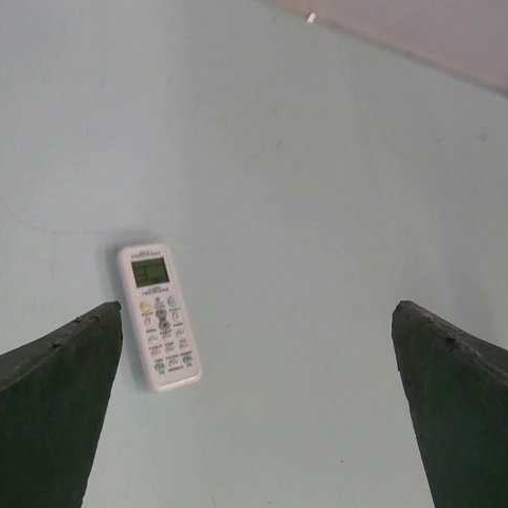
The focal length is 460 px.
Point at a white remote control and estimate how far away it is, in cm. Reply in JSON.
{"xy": [161, 323], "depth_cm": 41.2}
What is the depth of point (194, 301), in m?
0.443
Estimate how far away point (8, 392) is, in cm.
8.2
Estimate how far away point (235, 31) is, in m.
0.614
